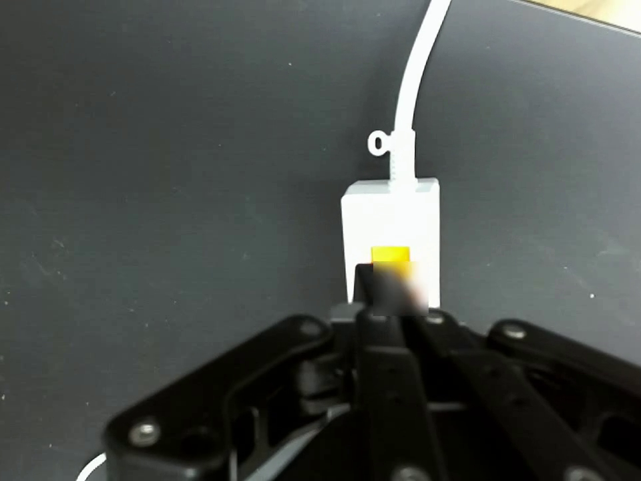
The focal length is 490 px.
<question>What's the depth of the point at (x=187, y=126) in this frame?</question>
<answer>Close to 31.6 cm.</answer>
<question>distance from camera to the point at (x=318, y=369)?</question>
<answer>The depth is 12.0 cm.</answer>
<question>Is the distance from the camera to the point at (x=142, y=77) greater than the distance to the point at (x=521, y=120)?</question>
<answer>yes</answer>
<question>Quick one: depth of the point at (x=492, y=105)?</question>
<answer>Somewhere near 26.6 cm.</answer>
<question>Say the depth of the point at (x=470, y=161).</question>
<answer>Estimated at 27.8 cm.</answer>
